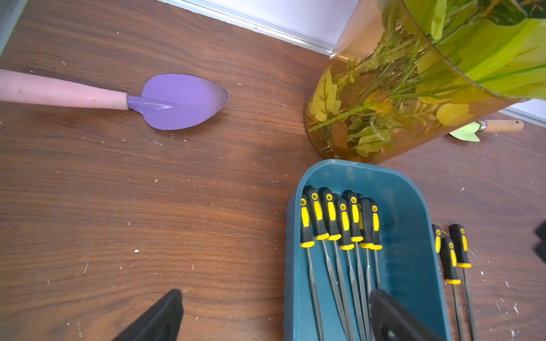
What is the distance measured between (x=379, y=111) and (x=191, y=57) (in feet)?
0.857

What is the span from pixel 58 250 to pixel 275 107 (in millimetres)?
287

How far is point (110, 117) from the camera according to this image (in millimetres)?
222

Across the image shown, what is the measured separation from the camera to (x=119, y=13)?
26.4 centimetres

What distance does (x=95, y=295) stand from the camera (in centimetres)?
17.8

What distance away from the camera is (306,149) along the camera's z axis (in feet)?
0.936

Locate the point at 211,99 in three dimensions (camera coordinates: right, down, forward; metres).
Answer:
(-0.080, -0.102, 0.246)

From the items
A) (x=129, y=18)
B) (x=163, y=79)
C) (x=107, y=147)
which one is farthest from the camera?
(x=129, y=18)

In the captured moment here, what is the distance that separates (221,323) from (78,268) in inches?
5.74

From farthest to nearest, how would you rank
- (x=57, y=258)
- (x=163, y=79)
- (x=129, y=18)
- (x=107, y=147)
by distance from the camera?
(x=129, y=18) → (x=163, y=79) → (x=107, y=147) → (x=57, y=258)

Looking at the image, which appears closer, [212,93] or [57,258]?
[57,258]

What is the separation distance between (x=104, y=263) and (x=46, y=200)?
8.1cm

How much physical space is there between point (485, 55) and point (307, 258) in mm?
244

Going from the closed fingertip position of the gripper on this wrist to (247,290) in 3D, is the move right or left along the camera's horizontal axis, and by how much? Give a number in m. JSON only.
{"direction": "left", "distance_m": 0.029}

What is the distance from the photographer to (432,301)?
19.9 cm

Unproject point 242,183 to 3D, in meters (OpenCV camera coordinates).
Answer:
(-0.040, 0.000, 0.244)

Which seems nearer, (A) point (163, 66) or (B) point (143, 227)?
(B) point (143, 227)

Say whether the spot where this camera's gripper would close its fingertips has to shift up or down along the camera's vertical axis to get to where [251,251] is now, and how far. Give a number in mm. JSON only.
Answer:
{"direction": "down", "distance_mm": 24}

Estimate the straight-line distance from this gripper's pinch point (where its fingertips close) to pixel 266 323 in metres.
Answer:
0.148

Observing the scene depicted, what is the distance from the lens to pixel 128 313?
0.181m

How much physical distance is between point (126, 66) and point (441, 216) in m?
0.518

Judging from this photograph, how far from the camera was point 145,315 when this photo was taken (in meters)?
0.072

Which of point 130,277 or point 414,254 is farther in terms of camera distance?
point 414,254

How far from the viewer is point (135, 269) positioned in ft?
0.627

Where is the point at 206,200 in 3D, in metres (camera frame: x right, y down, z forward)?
(-0.078, 0.019, 0.227)

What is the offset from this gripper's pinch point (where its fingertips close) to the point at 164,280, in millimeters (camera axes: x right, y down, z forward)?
(-111, 41, 100)

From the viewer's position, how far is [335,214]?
24.9cm
